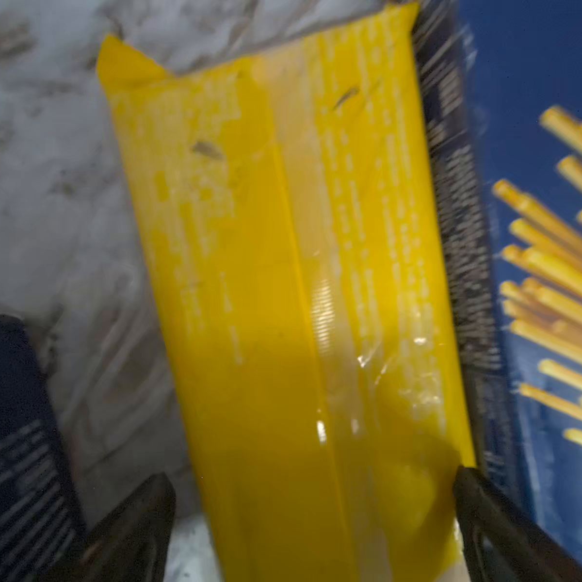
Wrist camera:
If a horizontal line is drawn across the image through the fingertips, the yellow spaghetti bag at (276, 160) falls above it.
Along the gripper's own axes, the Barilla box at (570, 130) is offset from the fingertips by 59 millimetres to the right, 87 millimetres up and 22 millimetres forward.
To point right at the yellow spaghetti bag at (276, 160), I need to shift 9 millimetres to the left and 81 millimetres up.
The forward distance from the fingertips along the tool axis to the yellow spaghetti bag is 21 millimetres.
